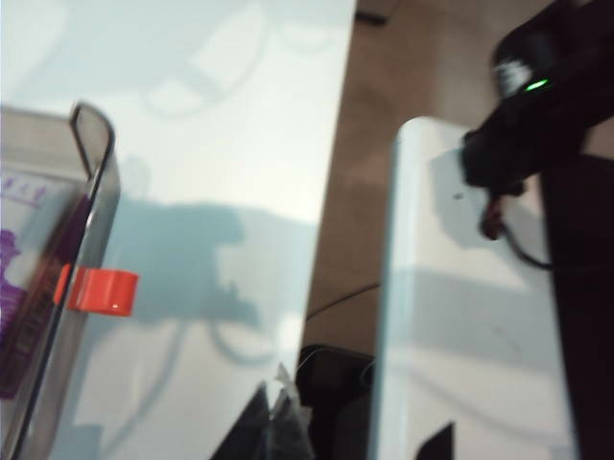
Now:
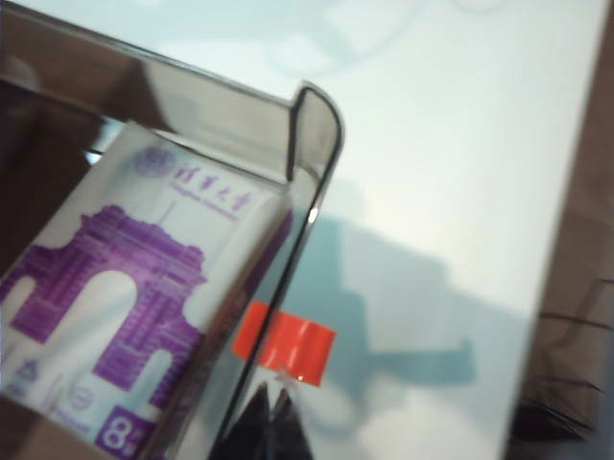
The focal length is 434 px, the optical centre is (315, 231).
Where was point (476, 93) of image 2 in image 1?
[246, 97]
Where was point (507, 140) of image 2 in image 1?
[275, 132]
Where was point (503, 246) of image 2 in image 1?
[279, 215]
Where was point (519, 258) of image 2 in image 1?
[292, 222]
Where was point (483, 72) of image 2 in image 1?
[250, 79]
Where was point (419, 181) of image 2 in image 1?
[206, 173]
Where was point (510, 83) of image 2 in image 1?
[274, 87]
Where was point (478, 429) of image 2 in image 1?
[272, 356]
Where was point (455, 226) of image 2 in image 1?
[240, 205]
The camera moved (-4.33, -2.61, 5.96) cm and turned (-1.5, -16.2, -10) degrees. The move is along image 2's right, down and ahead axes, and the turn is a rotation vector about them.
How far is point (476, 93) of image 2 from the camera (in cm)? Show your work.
In image 1: (246, 97)
Lens distortion: small
Corrected for the turn = (246, 97) rotated by (1.5, 16.2, 10) degrees = (395, 85)
Disparity in x = 395 - 476 = -81 px
Pixels from centre = 395 - 315 = 80 px
Depth = (focal length · move right - pixels from centre · move ahead) / disparity = (434 · (-4.33) - 80 · 5.96) / (-81) = (-1879.22 - 476.8) / (-81) = -2356.02 / (-81) = 29.1 cm
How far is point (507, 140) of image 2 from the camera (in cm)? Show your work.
In image 1: (275, 132)
Lens distortion: small
Corrected for the turn = (275, 132) rotated by (1.5, 16.2, 10) degrees = (418, 123)
Disparity in x = 418 - 507 = -89 px
Pixels from centre = 418 - 315 = 103 px
Depth = (focal length · move right - pixels from centre · move ahead) / disparity = (434 · (-4.33) - 103 · 5.96) / (-89) = (-1879.22 - 613.88) / (-89) = -2493.1 / (-89) = 28.0 cm
